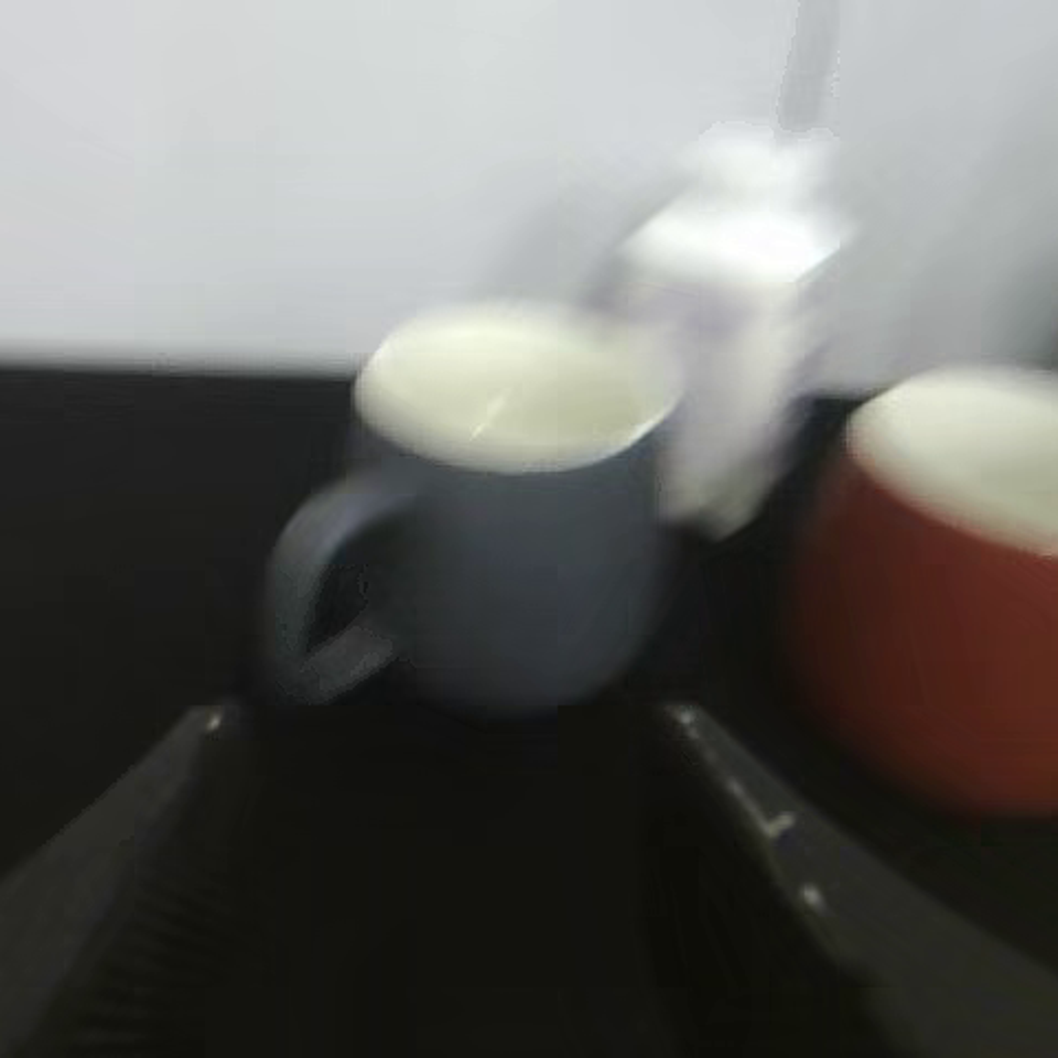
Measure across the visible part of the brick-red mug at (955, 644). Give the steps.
Actual size ~ 11.1 cm
Opposite edges: (955, 369), (955, 810)
Apparent size = 810 - 369 = 441 px
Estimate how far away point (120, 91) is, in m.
0.41
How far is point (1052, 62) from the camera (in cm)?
38.0
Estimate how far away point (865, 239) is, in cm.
41.3
